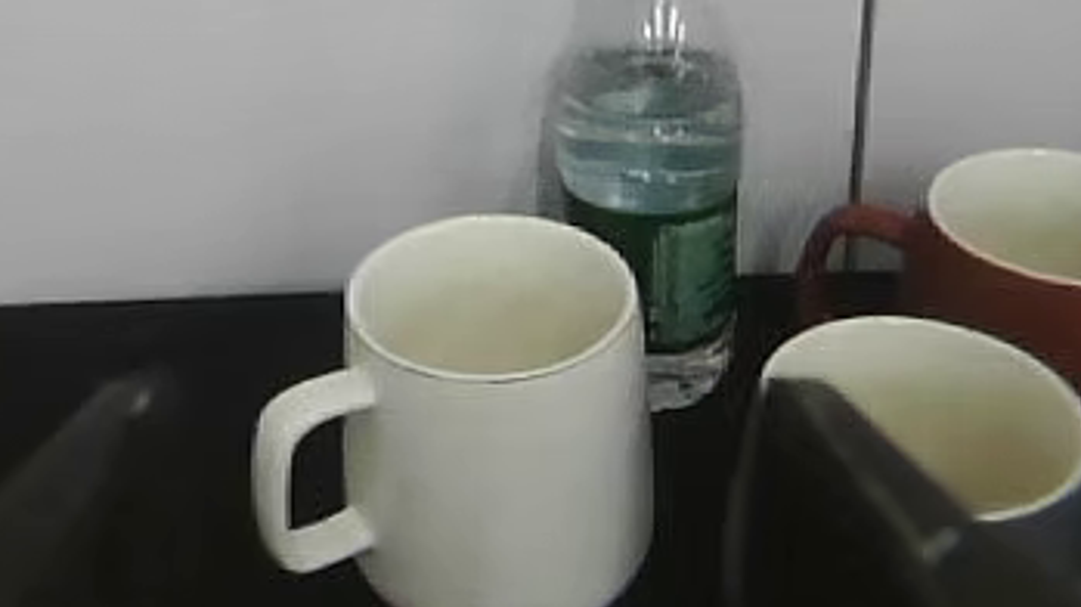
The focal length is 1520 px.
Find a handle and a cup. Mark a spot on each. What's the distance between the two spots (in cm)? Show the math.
Handle: pixel (336, 394), depth: about 39.9 cm
Cup: pixel (484, 394), depth: about 37.6 cm
Gap in the image plane: about 3.8 cm
Depth gap = 39.9 - 37.6 = 2.3 cm
Total distance = sqrt(gap in the image plane^2 + depth gap^2) = sqrt(3.8^2 + 2.3^2) = 4.4 cm
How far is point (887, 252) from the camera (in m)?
0.560
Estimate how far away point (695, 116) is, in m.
0.467
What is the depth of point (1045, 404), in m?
0.378
